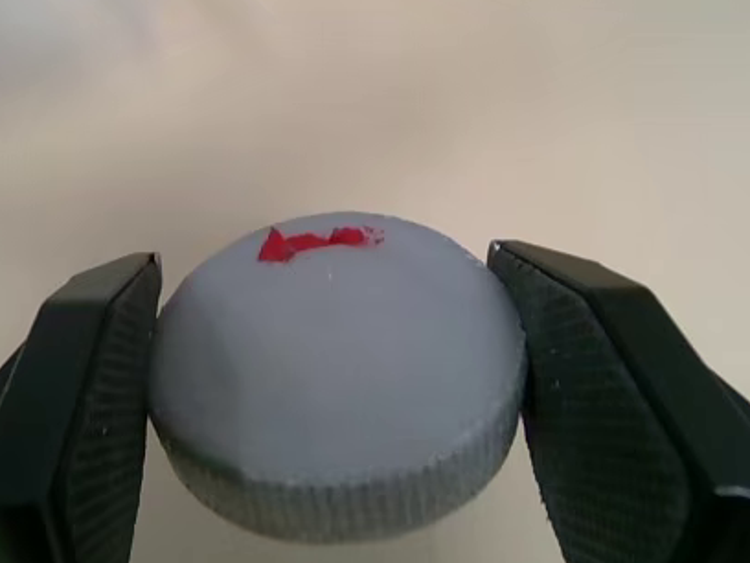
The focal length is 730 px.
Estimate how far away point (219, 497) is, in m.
0.08
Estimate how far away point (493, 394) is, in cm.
7.8
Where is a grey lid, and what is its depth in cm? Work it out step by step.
Location: (337, 378)
Opposite edges: (151, 378), (524, 378)
Apparent span = 524 − 151 = 373 px
Physical span ≈ 4.3 cm
Distance = focal length × physical span ÷ apparent span = 730 × 4.3 ÷ 373 = 8.4 cm
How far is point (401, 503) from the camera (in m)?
0.07
